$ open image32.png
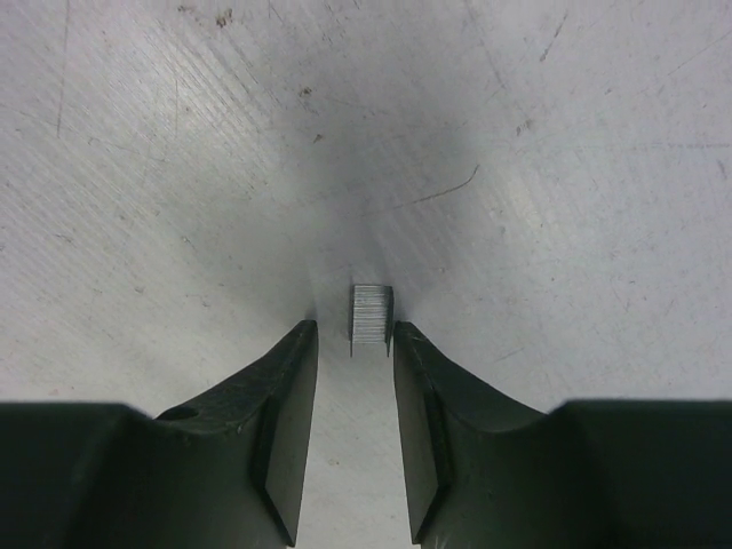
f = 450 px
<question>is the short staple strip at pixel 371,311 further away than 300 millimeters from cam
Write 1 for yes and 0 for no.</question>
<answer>0</answer>
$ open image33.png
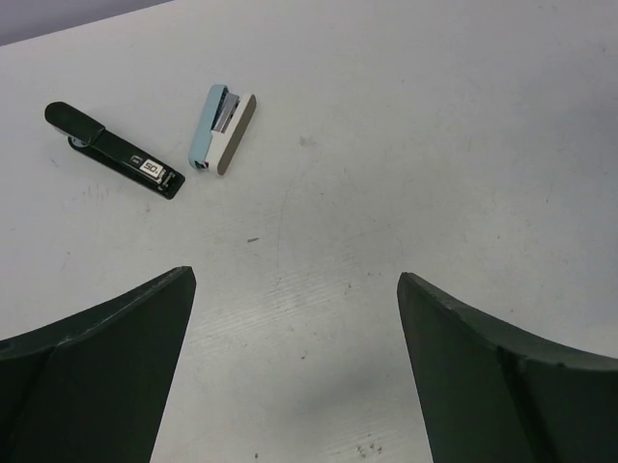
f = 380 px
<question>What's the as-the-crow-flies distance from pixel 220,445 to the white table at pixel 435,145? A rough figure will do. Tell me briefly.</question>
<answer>~383 millimeters</answer>
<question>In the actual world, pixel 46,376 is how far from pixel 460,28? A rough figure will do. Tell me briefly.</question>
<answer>Just about 549 millimeters.</answer>
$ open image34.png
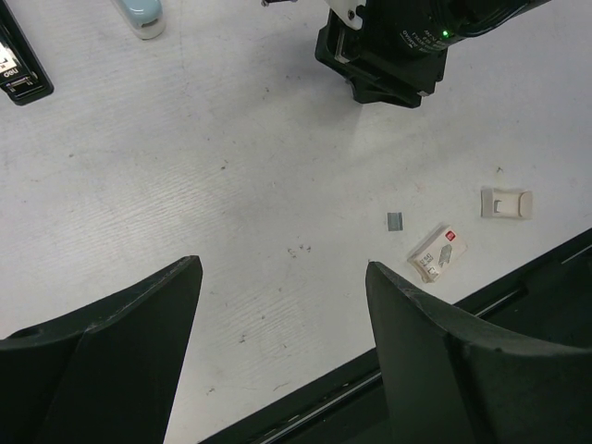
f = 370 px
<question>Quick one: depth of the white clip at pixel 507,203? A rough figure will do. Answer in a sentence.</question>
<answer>It's about 390 millimeters away.</answer>
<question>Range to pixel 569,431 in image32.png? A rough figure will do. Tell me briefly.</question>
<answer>Roughly 33 millimeters from the viewpoint.</answer>
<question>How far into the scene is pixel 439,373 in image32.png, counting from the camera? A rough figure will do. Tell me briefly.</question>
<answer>Roughly 96 millimeters.</answer>
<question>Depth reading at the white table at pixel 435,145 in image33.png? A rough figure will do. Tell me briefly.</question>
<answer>Maybe 430 millimeters.</answer>
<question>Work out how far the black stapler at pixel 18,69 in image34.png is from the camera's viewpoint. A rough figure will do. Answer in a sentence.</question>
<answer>It's about 267 millimeters away.</answer>
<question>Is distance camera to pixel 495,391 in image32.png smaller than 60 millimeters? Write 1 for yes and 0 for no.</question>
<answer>0</answer>
